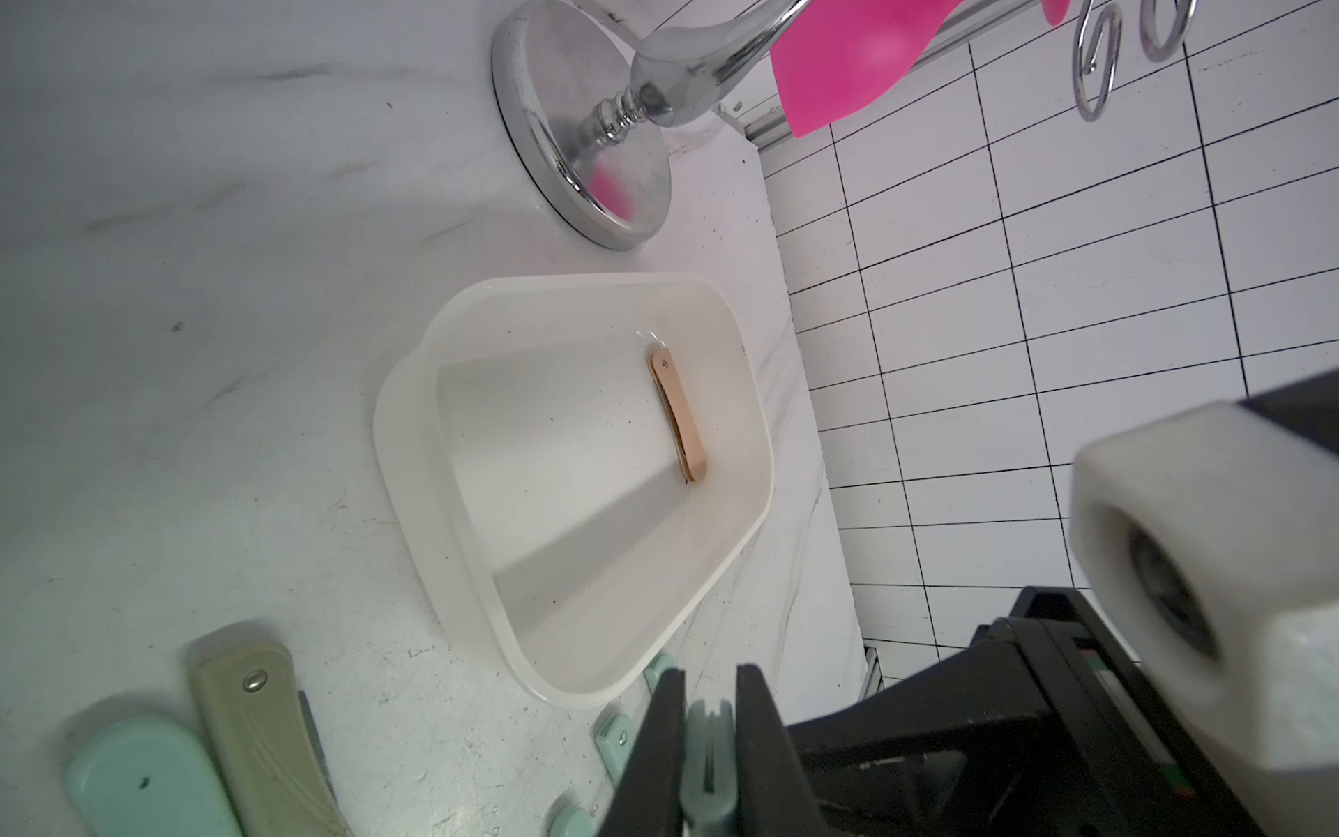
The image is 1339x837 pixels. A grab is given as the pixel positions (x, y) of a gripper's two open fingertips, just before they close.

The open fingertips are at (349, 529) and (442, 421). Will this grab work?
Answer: No

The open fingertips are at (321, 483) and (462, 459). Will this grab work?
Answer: Yes

